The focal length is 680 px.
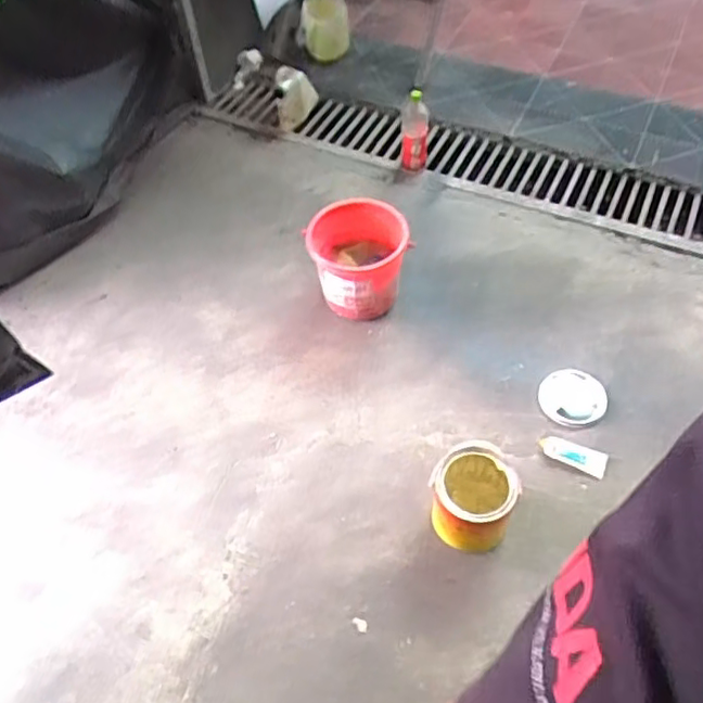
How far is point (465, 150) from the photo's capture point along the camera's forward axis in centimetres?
237.3

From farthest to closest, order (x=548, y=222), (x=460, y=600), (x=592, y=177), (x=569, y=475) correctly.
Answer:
(x=592, y=177)
(x=548, y=222)
(x=569, y=475)
(x=460, y=600)

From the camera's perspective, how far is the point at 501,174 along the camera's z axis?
244.1 centimetres

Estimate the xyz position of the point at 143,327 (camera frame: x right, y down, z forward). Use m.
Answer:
(-0.531, -0.062, 1.739)

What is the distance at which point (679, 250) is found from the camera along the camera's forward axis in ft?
6.701

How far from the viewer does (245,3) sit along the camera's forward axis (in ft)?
6.949

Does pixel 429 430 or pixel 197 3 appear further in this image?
pixel 197 3

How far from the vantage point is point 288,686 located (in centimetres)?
126.4

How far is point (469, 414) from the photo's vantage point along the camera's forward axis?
5.296ft

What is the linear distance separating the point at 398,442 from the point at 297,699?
57.2 centimetres

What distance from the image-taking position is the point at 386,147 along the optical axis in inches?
94.79

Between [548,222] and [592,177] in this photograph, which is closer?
[548,222]

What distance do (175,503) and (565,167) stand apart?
1820 mm

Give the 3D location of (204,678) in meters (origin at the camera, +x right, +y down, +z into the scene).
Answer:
(-0.274, 0.610, 1.269)

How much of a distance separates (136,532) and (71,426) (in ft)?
1.095

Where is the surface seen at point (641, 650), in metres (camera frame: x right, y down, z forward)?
(0.093, 0.096, 0.218)

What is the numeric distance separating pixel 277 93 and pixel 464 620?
1.663 m

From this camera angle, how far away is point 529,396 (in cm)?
162.9

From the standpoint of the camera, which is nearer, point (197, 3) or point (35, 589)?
point (35, 589)

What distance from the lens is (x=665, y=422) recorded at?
62.67 inches

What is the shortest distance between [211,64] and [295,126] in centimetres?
40.6

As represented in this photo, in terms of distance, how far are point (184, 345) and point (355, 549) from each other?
680 mm

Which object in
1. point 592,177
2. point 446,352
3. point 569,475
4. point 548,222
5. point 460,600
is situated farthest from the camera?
point 592,177
